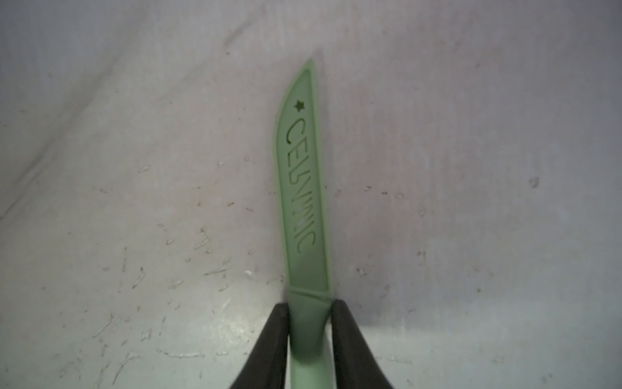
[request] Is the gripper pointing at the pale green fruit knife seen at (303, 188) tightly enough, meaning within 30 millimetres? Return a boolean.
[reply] False
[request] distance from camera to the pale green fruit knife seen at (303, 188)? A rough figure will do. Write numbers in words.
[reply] Eighty-eight millimetres.
